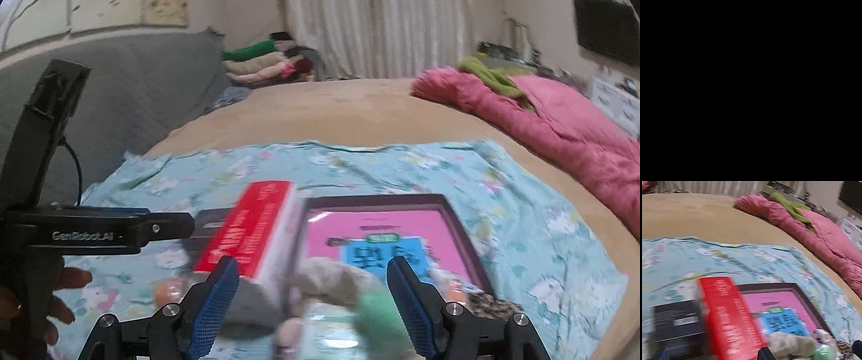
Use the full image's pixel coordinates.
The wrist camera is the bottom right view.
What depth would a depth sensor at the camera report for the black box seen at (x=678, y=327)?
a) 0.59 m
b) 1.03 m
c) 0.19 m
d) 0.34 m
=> c
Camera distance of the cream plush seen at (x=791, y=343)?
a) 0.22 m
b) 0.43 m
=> a
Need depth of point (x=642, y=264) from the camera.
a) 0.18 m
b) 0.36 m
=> b
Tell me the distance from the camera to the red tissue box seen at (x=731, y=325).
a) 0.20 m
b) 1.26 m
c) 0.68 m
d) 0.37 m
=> a
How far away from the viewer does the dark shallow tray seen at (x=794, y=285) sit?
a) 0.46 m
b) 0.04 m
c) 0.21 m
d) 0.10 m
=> a
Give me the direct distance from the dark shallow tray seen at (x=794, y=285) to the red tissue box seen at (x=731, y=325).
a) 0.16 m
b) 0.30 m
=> b
